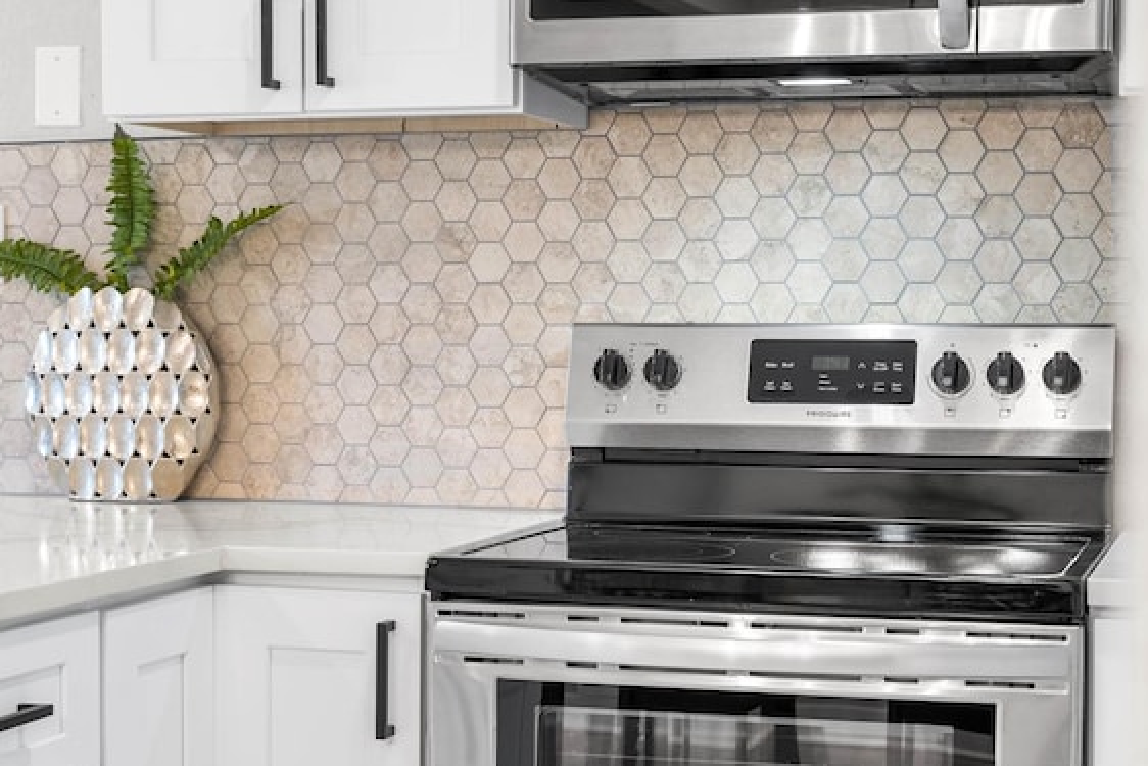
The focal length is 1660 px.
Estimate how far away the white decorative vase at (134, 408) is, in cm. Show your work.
Edge pixels: (129, 288), (127, 502)
True size ≈ 31.9 cm
Apparent size = √((129 - 127)² + (502 - 288)²) = 214 px
Distance = focal length · true size / apparent size = 1660 · 31.9 / 214 = 247.4 cm
